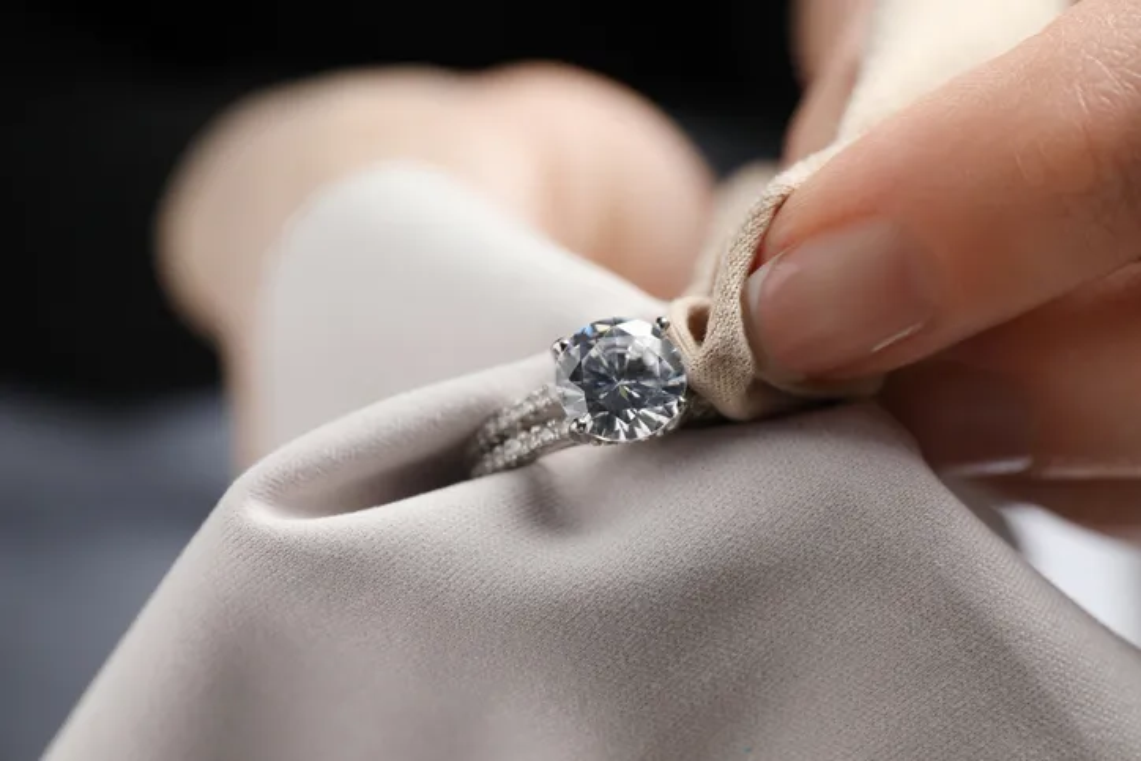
What's the range from the camera to the spot at x=367, y=590 in centimeters? Number only. 10.2
Quick one: depth of the diamond ring in centimeters? Number only. 10.1
Between the spot at x=963, y=41 and the spot at x=1108, y=147, what's closest to the camera? spot at x=1108, y=147
I need the actual distance from the diamond ring seen at x=596, y=396 to the spot at x=1108, y=147, not the on-screen one. Measure in centimeters. Number only. 3.3
